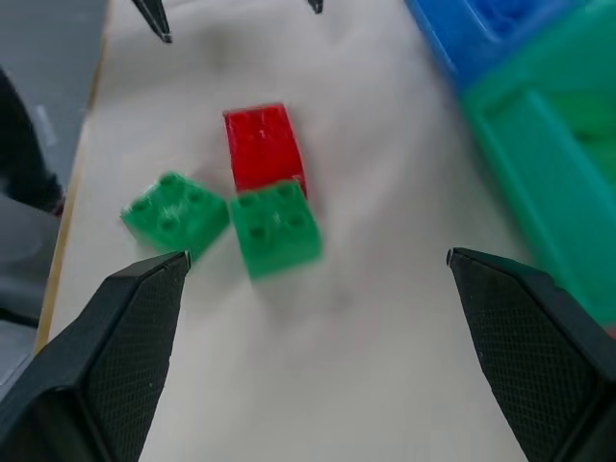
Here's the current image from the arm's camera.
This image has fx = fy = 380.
Query: Under 5 inches from the camera, the spot at pixel (198,262)?
(1) No
(2) Yes
Result: 1
Query: How far is it from the spot at pixel (371,257) over to the spot at pixel (590,302)?
(1) 1.6 inches
(2) 0.8 inches
(3) 3.1 inches
(4) 0.4 inches
Result: 3
Query: Please report the distance between the lens and the spot at pixel (371,257).
(1) 6.6 inches
(2) 10.0 inches
Result: 1
